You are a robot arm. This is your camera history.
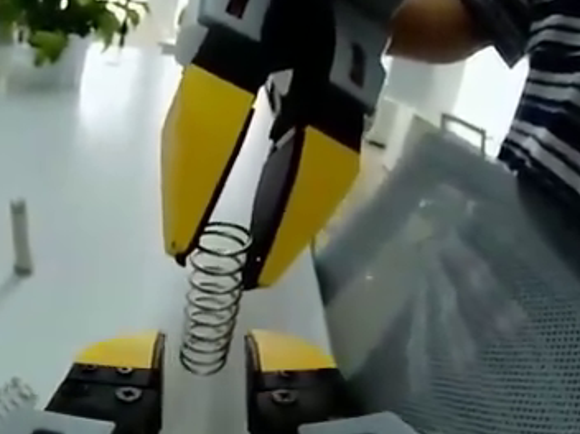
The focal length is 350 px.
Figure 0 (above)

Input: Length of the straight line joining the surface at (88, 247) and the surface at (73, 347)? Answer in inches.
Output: 4.1 inches
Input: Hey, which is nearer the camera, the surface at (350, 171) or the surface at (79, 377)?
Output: The surface at (79, 377)
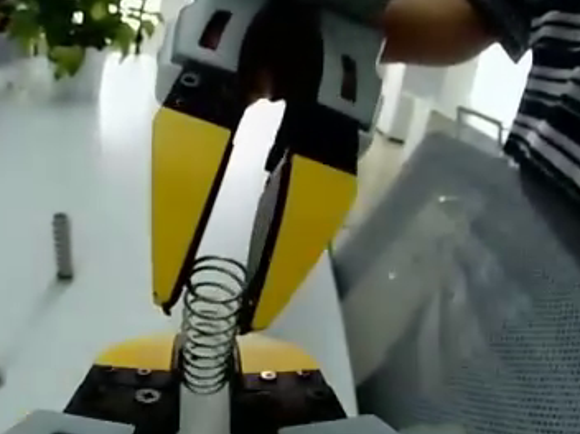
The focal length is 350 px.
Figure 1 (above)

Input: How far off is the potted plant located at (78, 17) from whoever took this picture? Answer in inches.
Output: 22.2 inches
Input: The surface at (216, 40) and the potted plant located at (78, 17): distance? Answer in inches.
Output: 28.9 inches
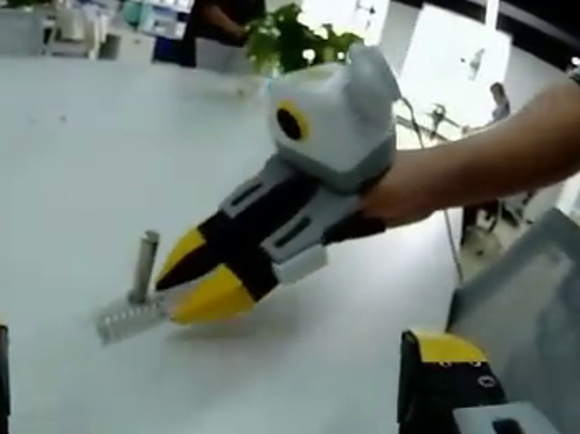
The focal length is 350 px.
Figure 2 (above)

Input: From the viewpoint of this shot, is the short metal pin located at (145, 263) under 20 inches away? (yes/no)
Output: Yes
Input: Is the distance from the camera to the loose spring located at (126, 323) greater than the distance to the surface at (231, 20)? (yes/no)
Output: No
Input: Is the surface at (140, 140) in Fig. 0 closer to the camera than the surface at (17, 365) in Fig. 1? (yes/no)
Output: No
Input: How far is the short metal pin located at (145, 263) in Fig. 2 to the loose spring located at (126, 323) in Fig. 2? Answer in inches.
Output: 1.7 inches
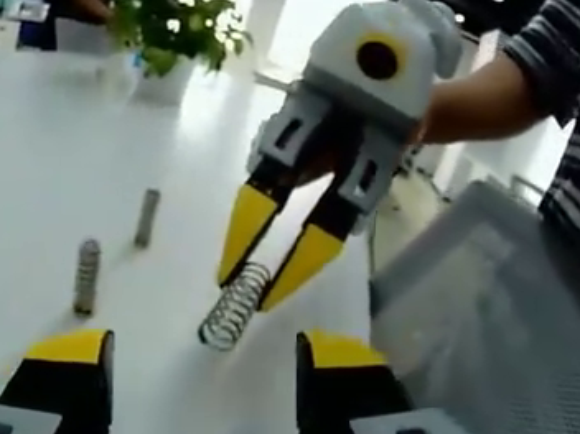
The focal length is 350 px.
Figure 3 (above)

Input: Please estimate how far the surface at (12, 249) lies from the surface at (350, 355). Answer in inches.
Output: 10.1 inches
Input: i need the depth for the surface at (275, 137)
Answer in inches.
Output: 7.3 inches
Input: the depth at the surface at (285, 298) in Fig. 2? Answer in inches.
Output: 11.7 inches
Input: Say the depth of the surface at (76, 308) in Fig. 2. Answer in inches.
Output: 7.7 inches
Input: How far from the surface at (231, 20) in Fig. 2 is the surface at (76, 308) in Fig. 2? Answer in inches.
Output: 58.6 inches
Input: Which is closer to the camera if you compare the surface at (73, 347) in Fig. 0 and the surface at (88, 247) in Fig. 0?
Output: The surface at (73, 347) in Fig. 0
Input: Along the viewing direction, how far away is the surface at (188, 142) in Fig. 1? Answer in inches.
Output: 3.2 inches
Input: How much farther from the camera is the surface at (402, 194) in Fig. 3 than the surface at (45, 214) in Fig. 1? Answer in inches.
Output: 142.6 inches
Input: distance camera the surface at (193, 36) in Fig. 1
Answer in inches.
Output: 3.8 inches
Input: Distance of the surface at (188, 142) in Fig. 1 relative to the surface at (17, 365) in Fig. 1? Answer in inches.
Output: 7.5 inches
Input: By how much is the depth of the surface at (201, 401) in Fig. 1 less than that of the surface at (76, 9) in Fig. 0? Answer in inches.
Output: 13.8 inches
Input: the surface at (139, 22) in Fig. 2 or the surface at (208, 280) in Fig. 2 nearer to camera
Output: The surface at (208, 280) in Fig. 2
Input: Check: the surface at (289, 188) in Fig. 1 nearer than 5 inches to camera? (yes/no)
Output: Yes
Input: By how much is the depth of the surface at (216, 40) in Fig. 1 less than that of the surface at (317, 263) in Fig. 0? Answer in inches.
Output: 9.9 inches
